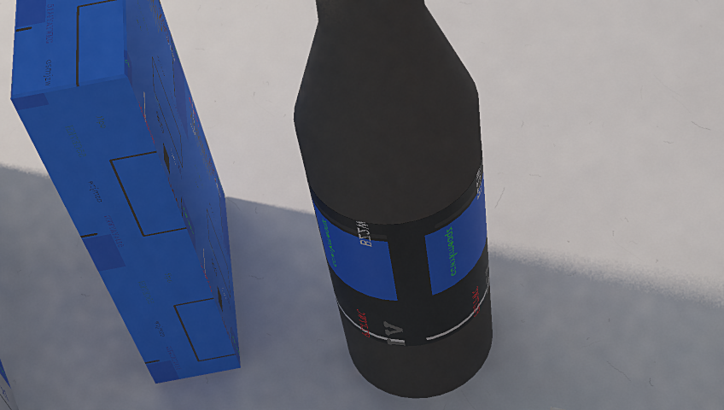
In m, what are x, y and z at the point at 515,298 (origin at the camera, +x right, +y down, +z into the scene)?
(0.064, 0.039, 0.495)

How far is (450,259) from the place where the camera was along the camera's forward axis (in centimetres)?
40.5

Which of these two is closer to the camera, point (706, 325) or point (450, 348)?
point (450, 348)

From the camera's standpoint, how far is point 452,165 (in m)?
0.371

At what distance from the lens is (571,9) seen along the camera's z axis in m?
0.596

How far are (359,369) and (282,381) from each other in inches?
1.28

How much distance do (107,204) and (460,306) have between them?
13.1cm

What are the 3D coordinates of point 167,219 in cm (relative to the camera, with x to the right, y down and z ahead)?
(-6.7, 0.5, 40.9)

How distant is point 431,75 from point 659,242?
0.192 m

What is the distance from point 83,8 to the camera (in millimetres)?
375

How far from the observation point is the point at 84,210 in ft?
1.310

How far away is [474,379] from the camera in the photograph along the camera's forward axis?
0.474 m

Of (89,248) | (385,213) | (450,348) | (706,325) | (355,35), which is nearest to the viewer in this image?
(355,35)

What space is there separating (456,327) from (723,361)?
11.1 centimetres

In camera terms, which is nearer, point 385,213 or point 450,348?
point 385,213

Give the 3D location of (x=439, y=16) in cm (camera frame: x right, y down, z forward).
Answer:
(3.9, -9.6, 60.5)

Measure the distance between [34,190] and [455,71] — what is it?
0.274m

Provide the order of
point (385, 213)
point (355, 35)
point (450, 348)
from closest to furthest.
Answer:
point (355, 35) < point (385, 213) < point (450, 348)

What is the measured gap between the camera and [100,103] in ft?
1.188

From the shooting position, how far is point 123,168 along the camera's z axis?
1.267 feet

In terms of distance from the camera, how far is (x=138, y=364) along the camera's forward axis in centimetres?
49.7

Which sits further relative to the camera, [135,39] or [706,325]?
[706,325]

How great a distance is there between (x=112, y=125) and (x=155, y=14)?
8.0 centimetres
